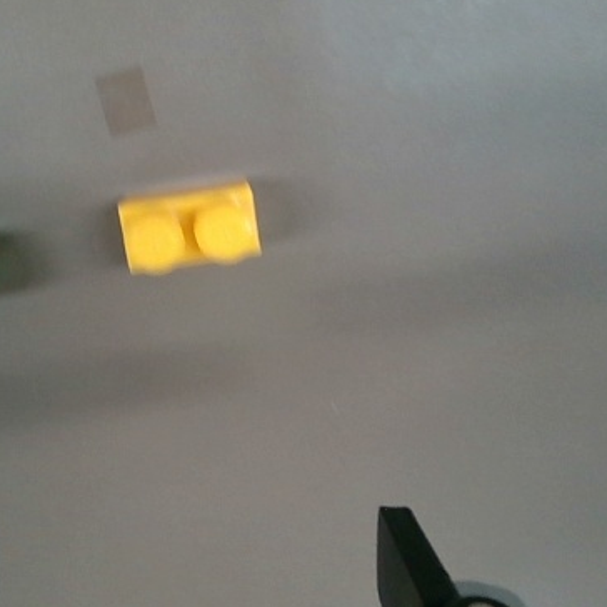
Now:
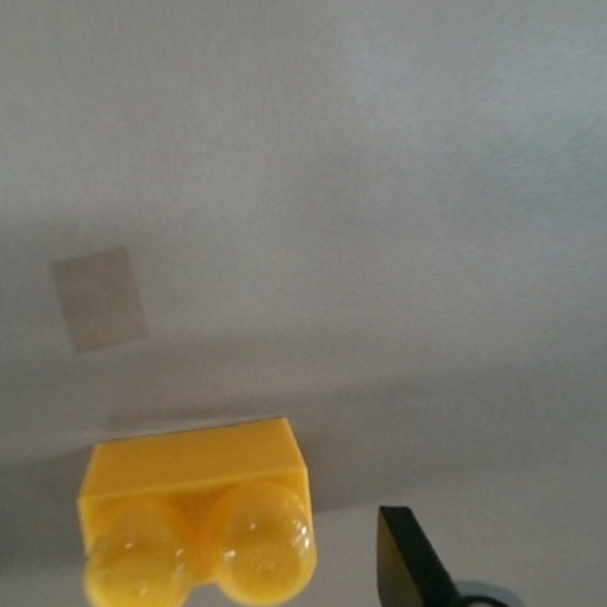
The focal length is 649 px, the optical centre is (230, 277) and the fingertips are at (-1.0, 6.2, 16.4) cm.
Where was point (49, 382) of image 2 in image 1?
[96, 156]
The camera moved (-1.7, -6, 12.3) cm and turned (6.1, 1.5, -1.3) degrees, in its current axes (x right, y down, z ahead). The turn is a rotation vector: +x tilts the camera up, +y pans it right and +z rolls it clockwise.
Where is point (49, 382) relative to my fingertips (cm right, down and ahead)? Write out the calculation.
In image 1: (96, 156)
Lens distortion: small
With the camera's turn undone = (96, 156) rotated by (-6.1, -1.5, 1.3) degrees = (82, 223)
Disparity in y = 223 - 382 = -159 px
Pixels from centre = 223 - 277 = -54 px
Depth = (focal length · move down - pixels from centre · move ahead) / disparity = (649 · (-6) - (-54) · 12.3) / (-159) = (-3894 - (-664.2)) / (-159) = -3229.8 / (-159) = 20.3 cm
Right of the camera = (x - centre x) · depth / focal length = (49 - 230) · 20.3 / 649 = -5.7 cm
Down from the camera = (y - centre y) · depth / focal length = (382 - 277) · 20.3 / 649 = 3.3 cm
From the fingertips = (right, down, depth) - fingertips = (-5.7, 3.3, 20.3) - (-1.0, 6.2, 16.4) = (-4.7, -2.9, 3.9) cm
Would the fingertips close on that exact spot? no
